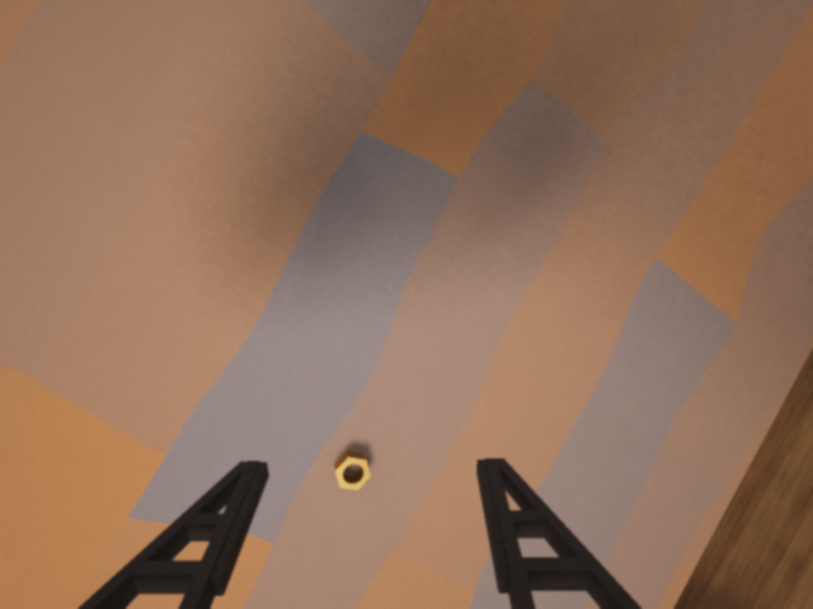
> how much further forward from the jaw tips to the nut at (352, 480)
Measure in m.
0.062 meters.
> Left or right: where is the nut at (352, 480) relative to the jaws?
Left.
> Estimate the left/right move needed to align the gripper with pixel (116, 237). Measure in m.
0.094 meters left.
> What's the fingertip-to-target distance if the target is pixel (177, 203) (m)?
0.120 meters.
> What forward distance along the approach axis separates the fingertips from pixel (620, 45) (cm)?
14.3 centimeters.
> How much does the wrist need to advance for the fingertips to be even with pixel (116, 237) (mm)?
73 millimeters.
